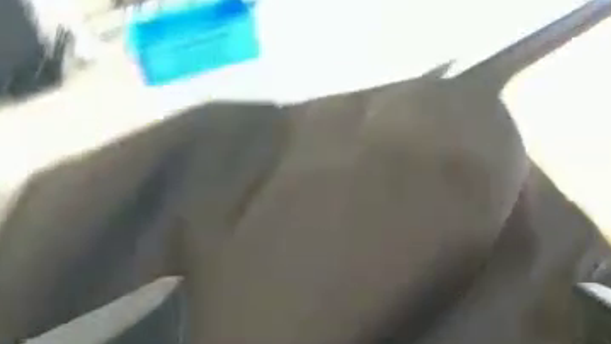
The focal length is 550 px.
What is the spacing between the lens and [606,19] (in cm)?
49.5

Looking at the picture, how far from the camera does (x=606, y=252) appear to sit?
0.268 metres

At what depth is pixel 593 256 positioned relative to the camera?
267mm

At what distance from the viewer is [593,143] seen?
348 mm

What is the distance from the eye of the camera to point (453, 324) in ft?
0.797

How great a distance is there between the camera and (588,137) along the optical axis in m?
0.354

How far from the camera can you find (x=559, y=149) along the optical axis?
0.349 m

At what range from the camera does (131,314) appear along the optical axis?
0.288 ft

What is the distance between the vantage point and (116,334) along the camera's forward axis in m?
0.079
